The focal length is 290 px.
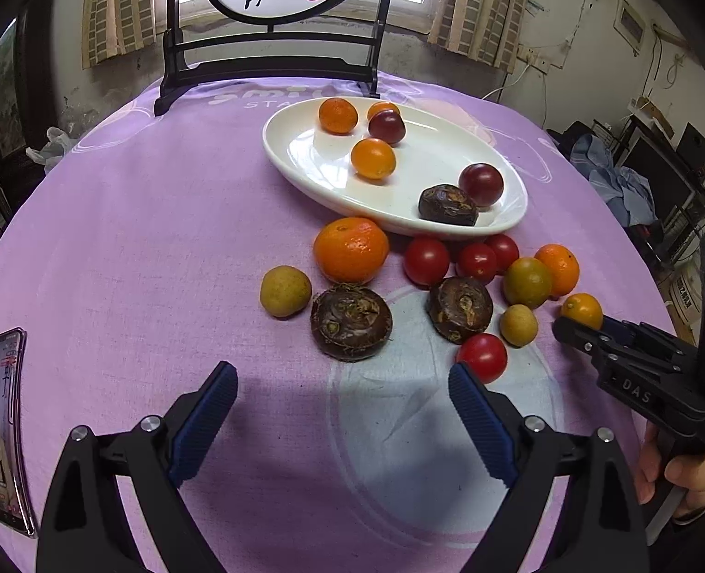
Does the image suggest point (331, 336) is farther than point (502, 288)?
No

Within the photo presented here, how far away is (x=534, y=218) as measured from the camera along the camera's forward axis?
264 mm

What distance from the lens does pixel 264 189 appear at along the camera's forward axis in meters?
0.21

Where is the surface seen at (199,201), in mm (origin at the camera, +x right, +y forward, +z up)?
(-121, 195, 68)

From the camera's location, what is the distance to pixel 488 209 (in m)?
0.23

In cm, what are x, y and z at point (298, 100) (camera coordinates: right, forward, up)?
(-7.3, 32.7, 25.7)

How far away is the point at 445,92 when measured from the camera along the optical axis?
0.46 meters

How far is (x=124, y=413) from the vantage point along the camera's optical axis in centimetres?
10.2

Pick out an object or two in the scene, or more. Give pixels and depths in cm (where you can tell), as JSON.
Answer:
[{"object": "phone", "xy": [3, 429]}, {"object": "brown water chestnut", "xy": [447, 205]}, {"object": "framed screen stand", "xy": [273, 72], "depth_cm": 35.6}, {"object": "white plate", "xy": [300, 155], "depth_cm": 23.8}]

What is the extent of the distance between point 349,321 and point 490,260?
106 mm

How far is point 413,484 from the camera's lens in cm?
11.0

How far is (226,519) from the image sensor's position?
0.09 metres

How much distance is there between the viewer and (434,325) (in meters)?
0.17

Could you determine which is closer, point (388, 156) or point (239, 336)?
point (239, 336)

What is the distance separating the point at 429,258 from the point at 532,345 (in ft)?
0.33

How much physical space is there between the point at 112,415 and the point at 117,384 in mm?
18

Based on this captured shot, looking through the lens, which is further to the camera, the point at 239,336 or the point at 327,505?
the point at 239,336

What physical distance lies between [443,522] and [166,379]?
160 mm
